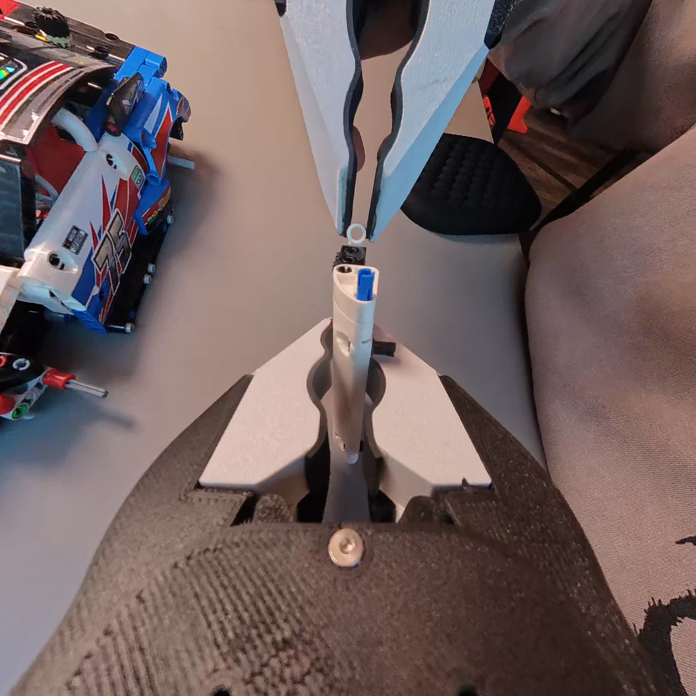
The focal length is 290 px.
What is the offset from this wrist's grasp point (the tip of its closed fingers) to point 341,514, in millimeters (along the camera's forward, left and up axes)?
(3, 4, -103)

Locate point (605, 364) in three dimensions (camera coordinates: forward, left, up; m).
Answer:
(0.193, -0.171, -0.011)

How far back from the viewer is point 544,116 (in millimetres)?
2444

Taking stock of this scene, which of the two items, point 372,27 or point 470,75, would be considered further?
point 372,27

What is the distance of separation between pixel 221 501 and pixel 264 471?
1.0cm

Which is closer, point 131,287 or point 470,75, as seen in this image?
point 470,75

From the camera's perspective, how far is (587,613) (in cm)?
4.6

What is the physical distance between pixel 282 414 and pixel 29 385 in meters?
0.121

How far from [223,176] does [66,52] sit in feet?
0.304

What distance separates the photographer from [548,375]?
0.221 metres

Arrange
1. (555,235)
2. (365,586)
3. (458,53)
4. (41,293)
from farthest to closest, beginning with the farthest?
(555,235), (41,293), (458,53), (365,586)

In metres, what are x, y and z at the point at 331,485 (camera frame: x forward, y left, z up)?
(0.160, 0.009, -0.075)

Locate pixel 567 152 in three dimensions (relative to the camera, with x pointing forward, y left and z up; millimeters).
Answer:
(2278, -1713, 1529)

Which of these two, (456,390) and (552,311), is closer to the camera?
(456,390)

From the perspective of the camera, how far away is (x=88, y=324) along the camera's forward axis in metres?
0.146

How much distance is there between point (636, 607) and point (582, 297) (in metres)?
0.187

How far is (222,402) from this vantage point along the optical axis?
85 mm

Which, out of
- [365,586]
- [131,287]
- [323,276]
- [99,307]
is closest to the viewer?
[365,586]

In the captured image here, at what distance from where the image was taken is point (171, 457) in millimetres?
69

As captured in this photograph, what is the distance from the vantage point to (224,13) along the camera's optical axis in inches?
12.22

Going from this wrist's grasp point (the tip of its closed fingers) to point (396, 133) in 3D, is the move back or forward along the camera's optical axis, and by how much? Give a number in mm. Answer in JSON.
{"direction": "back", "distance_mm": 54}

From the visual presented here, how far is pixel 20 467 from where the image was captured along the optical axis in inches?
4.91

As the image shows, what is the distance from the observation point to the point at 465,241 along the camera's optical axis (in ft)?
0.930

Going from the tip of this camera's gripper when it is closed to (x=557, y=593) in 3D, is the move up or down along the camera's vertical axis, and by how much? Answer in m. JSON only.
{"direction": "down", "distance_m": 0.054}

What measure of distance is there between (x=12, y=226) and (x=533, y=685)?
19.1 centimetres

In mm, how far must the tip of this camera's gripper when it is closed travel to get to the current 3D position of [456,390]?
76

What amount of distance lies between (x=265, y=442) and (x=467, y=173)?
330mm
